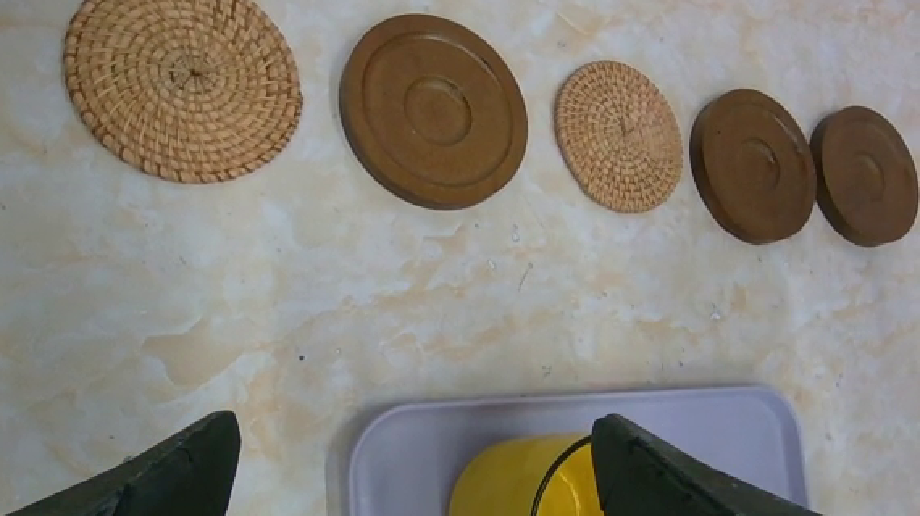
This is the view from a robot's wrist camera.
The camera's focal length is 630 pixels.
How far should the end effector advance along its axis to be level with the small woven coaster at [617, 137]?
27.5 centimeters
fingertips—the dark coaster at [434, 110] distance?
24.8 centimeters
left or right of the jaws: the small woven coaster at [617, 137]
right
